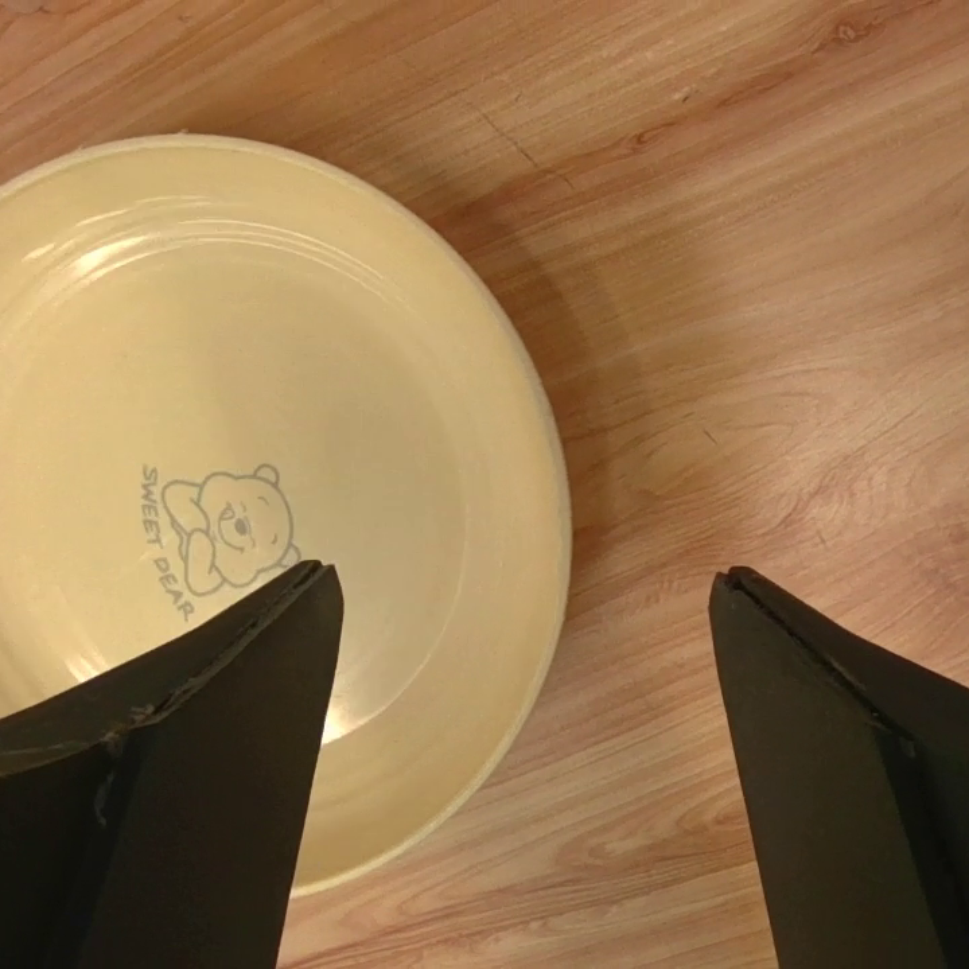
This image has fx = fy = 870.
- Is the separation between the yellow plate at [198, 485] and the tool tip below 20 cm?
- yes
